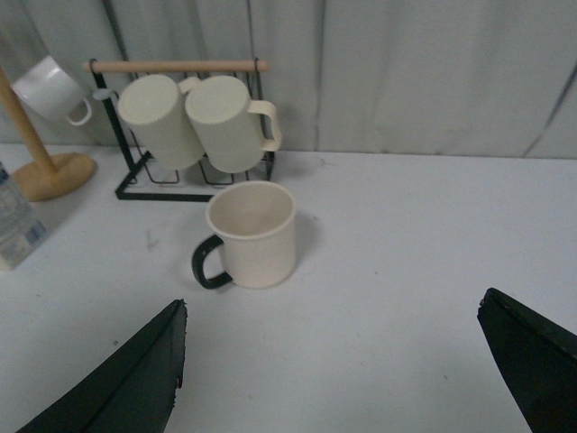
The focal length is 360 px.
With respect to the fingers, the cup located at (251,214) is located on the left.
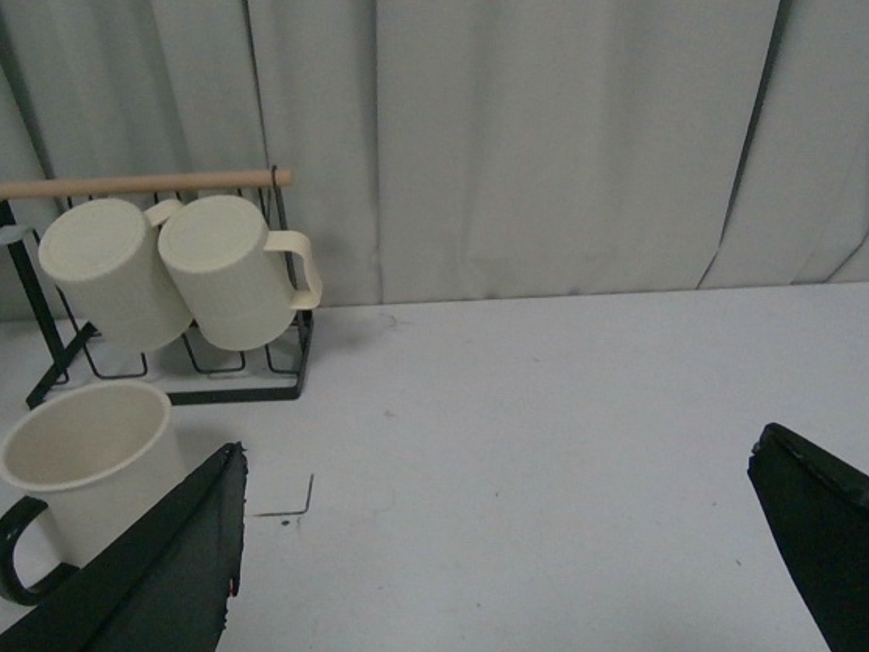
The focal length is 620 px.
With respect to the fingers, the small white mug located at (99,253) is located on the left.
